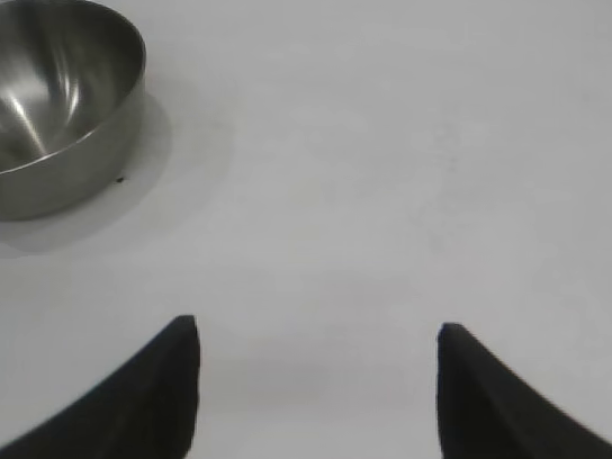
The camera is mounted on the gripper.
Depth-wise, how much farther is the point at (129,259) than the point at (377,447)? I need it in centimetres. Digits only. 8.8
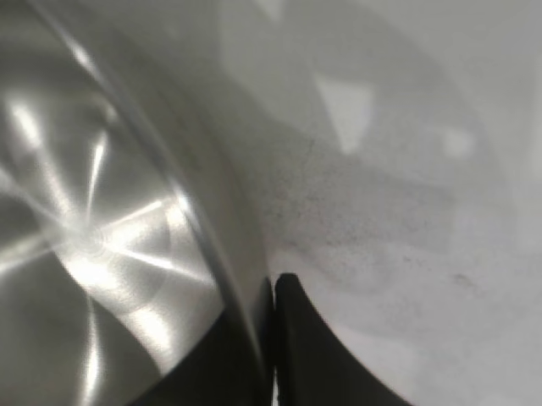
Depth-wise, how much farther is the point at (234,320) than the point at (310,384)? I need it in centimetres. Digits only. 2.2
